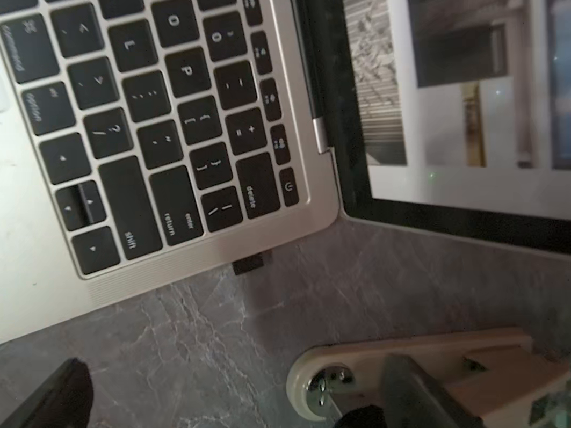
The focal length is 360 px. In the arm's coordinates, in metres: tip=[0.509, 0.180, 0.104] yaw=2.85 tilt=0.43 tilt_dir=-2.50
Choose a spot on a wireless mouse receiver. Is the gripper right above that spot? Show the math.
Wireless mouse receiver: at (251, 262)
Spot straight below the gripper: (193, 273)
Offset right in the image ≈ 0.029 m
Offset up in the image ≈ 0.001 m
Image right, in the arm's axes = (cos(yaw), sin(yaw)) = (cos(2.85), sin(2.85)) = (-0.958, 0.287)
Image up, in the arm's axes = (-sin(yaw), cos(yaw)) = (-0.287, -0.958)
Move = offset right × image right + offset up × image up = 0.029 × (-0.958, 0.287) + 0.001 × (-0.287, -0.958) = (-0.028, 0.007) m
New position = tip + move = (0.509, 0.180) + (-0.028, 0.007) = (0.481, 0.187) m
Distance to move = √((-0.028)² + 0.007²) = 0.029 m
Lined up (within 0.02 m)? 0.029 ≥ 0.02, so no
